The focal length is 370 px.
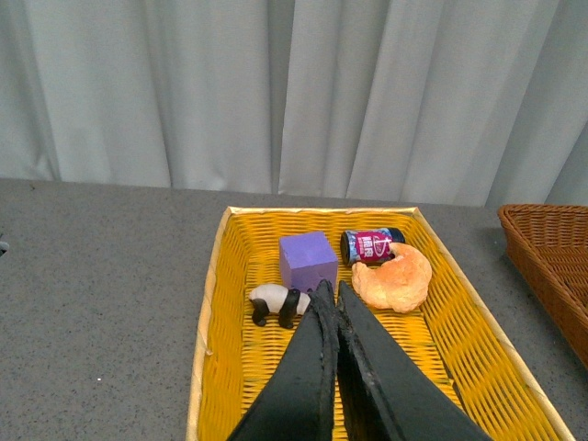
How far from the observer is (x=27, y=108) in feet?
1.996

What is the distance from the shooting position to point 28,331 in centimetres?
40.1

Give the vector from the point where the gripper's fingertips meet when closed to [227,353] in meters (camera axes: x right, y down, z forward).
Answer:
(-0.074, 0.103, 0.249)

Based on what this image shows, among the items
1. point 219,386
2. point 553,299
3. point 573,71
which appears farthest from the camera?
point 573,71

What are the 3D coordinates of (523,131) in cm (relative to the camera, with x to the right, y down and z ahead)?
(39.4, -16.2, 62.3)

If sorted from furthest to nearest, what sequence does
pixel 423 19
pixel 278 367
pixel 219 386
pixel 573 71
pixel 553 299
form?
pixel 573 71 > pixel 423 19 > pixel 553 299 > pixel 219 386 > pixel 278 367

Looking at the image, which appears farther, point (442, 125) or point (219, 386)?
point (442, 125)

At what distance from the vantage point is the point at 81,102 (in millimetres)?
583

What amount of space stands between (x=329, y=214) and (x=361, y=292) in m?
0.136

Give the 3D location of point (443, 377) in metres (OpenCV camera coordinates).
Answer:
(0.156, 0.157, 0.379)

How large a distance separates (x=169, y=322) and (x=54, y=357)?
0.116m

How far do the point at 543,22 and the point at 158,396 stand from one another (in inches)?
26.95

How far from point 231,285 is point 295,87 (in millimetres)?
305

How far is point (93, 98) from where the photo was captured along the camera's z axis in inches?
22.73

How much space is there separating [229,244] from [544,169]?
1.867 feet

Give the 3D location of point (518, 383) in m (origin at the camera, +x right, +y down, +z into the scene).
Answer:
(0.197, 0.137, 0.317)

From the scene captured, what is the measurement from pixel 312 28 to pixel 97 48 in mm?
317

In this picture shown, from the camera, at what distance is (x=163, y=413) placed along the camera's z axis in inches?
13.19

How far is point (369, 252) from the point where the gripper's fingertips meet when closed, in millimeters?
393

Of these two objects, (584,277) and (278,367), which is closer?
(278,367)

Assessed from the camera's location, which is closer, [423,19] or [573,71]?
[423,19]

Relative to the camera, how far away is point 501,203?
0.702m

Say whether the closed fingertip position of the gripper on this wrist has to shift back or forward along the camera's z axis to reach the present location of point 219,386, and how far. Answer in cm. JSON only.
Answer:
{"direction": "forward", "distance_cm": 21.0}

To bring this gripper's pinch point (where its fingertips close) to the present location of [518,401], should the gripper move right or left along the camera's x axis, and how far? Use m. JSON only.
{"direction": "right", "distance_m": 0.183}

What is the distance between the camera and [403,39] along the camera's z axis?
1.669ft

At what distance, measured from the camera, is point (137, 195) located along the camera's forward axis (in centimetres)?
64.6

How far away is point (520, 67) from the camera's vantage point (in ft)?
1.796
